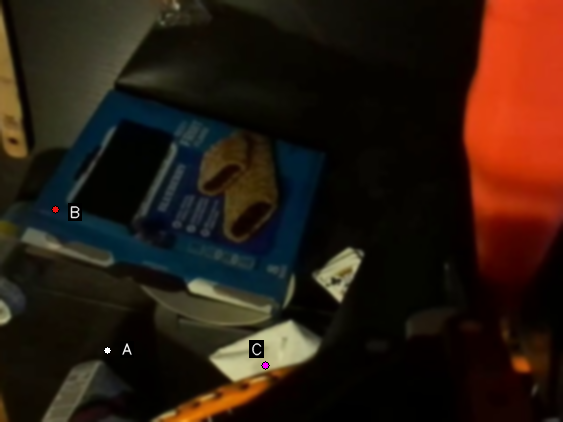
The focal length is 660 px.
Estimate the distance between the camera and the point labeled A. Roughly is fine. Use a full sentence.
The point labeled A sits 94 cm from the camera.
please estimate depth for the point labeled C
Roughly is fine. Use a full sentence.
The point labeled C appears at a camera distance of 84 cm.
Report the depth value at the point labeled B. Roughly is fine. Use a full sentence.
Along the camera's viewing axis, the point labeled B is 55 cm out.
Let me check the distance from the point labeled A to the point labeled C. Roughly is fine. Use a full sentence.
The point labeled A and the point labeled C sit about 24 cm from each other.
